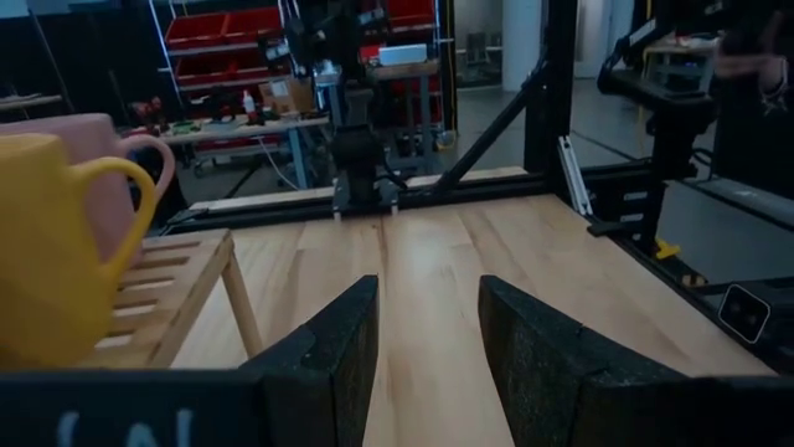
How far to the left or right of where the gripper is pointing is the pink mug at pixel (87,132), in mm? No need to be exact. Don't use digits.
Left by one hundred ninety-five millimetres.
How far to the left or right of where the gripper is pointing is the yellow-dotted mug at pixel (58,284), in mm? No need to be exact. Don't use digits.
Left by one hundred sixty-two millimetres.
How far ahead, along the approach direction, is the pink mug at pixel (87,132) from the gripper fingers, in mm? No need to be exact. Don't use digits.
One hundred forty-three millimetres.
